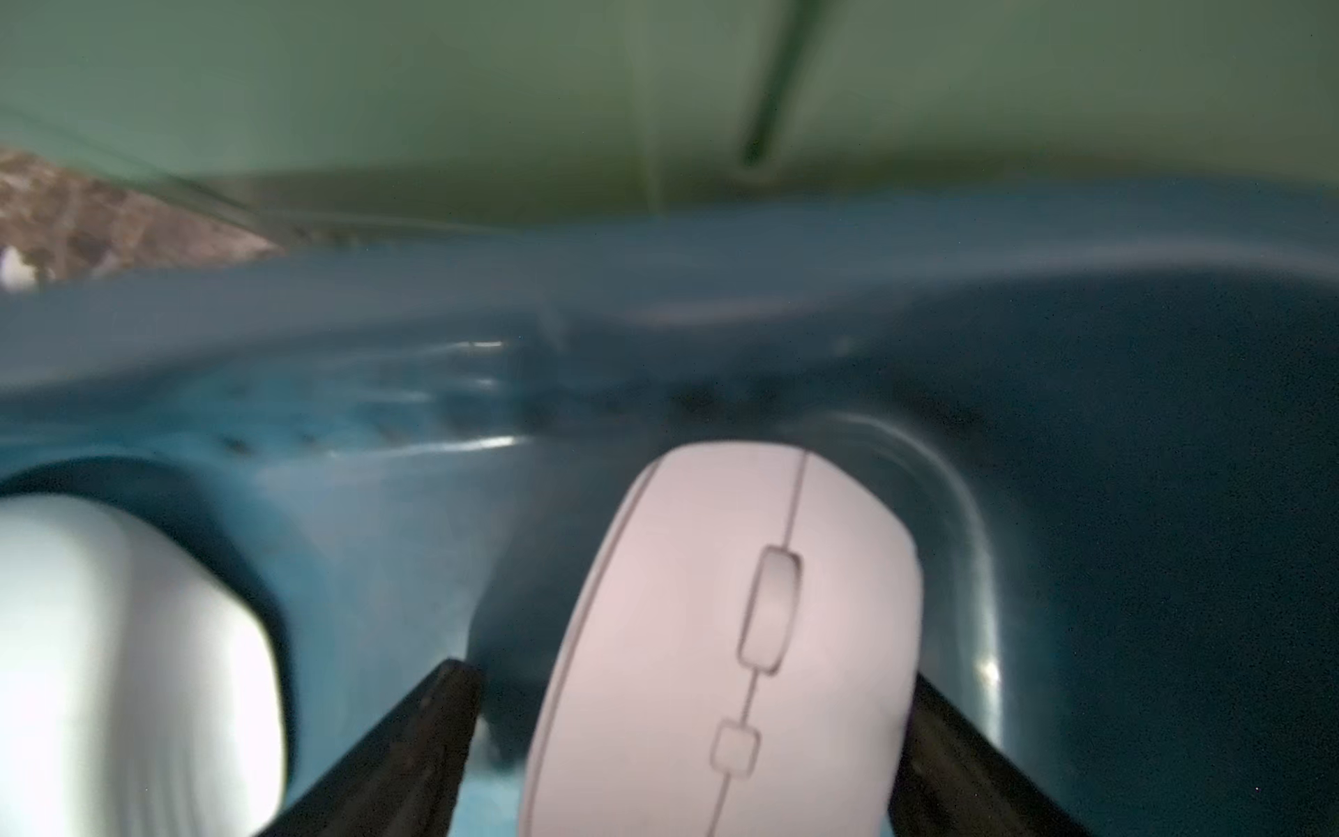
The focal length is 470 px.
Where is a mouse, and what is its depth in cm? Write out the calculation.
Pixel: (724, 616)
Edge pixels: (566, 631), (917, 669)
Span in the image = √((917 − 566)² + (669 − 631)²) = 353 px
Real span ≈ 5.4 cm
Depth = focal length × real span ÷ span in the image = 470 × 5.4 ÷ 353 = 7.2 cm
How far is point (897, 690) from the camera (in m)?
0.070
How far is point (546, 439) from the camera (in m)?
0.097
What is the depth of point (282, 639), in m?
0.101
